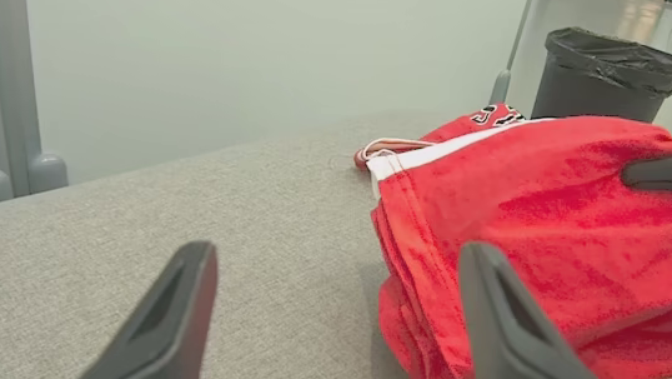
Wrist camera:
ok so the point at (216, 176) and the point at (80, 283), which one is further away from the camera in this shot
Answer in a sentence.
The more distant is the point at (216, 176).
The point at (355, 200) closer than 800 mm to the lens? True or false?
true
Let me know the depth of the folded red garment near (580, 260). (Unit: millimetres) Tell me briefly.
242 mm, roughly.
